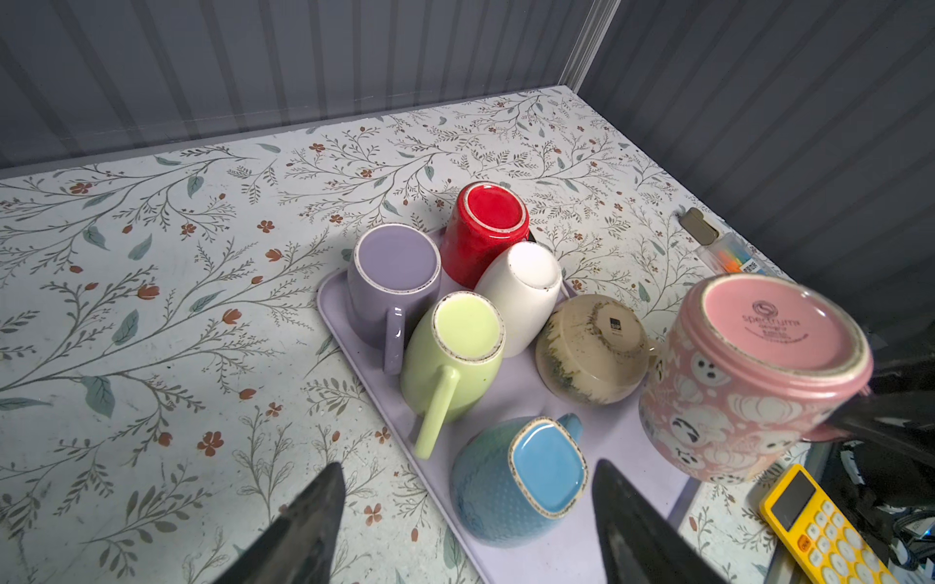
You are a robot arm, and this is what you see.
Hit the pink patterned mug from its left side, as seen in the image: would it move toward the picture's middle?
No.

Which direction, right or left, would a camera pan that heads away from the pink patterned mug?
Left.

